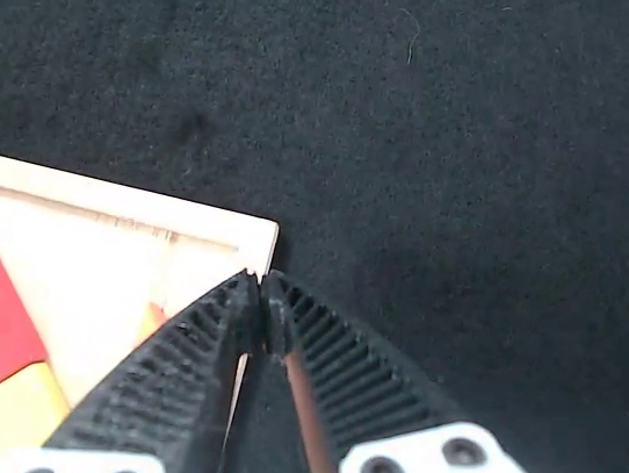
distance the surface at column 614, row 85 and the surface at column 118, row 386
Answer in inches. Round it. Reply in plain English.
The real-world distance between the surface at column 614, row 85 and the surface at column 118, row 386 is approximately 7 in.
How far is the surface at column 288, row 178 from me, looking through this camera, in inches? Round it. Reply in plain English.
The range from the camera to the surface at column 288, row 178 is 7 in.
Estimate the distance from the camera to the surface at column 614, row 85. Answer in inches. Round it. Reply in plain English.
The range from the camera to the surface at column 614, row 85 is 7 in.
